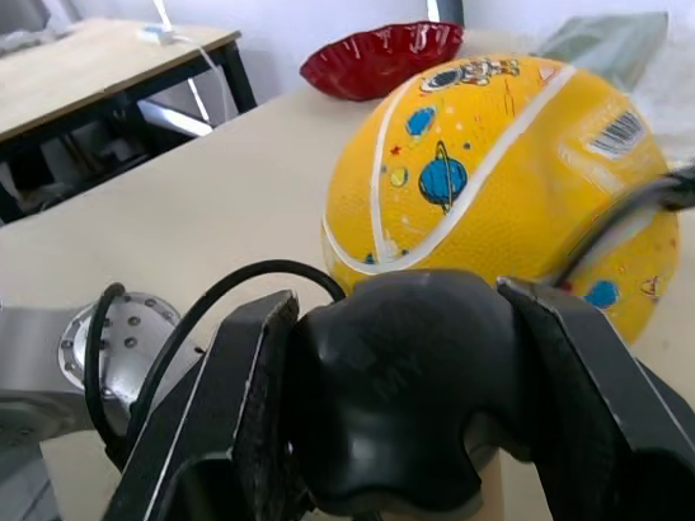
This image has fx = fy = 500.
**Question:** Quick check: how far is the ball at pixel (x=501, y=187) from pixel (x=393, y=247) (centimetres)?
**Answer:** 4.9 cm.

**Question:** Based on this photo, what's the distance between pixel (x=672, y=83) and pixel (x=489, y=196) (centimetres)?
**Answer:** 37.1 cm.

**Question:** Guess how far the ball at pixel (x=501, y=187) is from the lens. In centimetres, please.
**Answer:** 19.4 cm.

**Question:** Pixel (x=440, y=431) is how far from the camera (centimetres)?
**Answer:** 6.9 cm.

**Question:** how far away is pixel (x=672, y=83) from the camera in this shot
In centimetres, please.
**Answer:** 44.6 cm.

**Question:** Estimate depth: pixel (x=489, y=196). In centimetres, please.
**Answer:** 19.5 cm.

